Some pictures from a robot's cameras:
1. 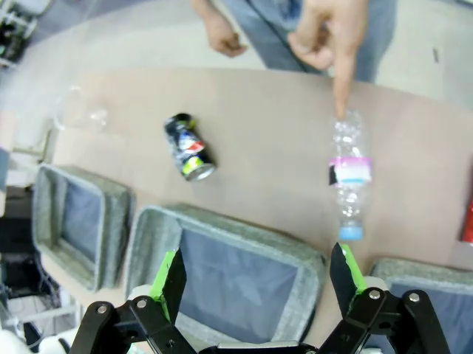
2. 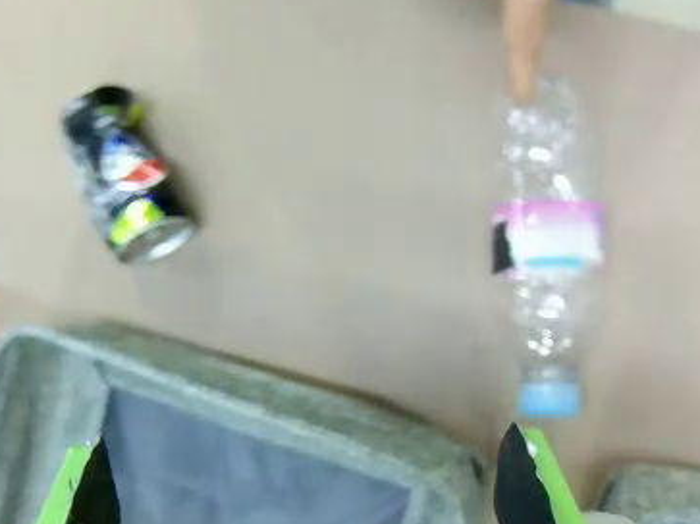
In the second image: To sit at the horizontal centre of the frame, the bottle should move left.
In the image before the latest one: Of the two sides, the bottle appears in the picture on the right.
